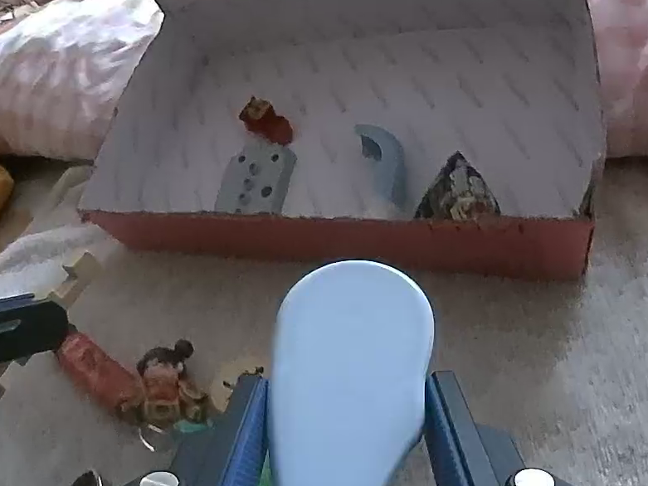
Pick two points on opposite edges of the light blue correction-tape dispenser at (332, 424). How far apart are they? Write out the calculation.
Real span ≈ 3.4 cm
Edges: (268, 418), (420, 434)
Apparent span = √((420 − 268)² + (434 − 418)²) = 153 px
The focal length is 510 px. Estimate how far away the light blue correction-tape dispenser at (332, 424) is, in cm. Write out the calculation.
Distance = focal length × real span ÷ apparent span = 510 × 3.4 ÷ 153 = 11.3 cm
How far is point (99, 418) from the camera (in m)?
0.212
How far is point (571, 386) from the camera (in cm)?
17.5
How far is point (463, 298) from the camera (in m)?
0.219
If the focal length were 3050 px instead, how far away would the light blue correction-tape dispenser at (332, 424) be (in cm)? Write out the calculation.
Distance = focal length × real span ÷ apparent span = 3050 × 3.4 ÷ 153 = 67.8 cm
